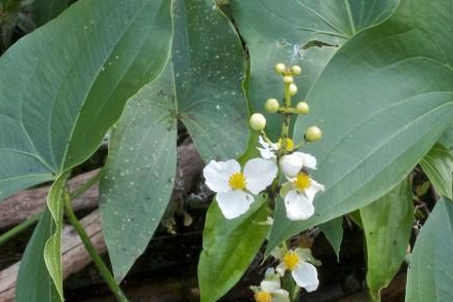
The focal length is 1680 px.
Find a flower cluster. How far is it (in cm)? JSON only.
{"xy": [269, 162], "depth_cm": 68.9}
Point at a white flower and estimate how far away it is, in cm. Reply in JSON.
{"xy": [238, 183], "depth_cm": 69.7}
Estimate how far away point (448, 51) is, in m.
0.727
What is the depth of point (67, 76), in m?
0.761
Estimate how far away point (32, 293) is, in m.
0.739
